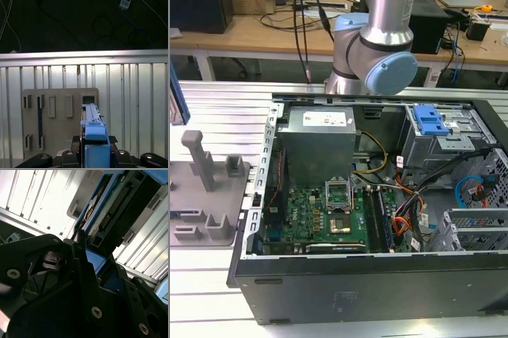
**How long would a straight line from the plate near (x=58, y=125) to the disk near (x=92, y=113) be?**
24.0 cm.

**Answer this for the image: the plate near (x=58, y=125) closer to the camera than the disk near (x=92, y=113)? (Y/N)**
N.

**Can you tell how far the spot at pixel (x=79, y=98) is from the camera?**
40.2 cm.

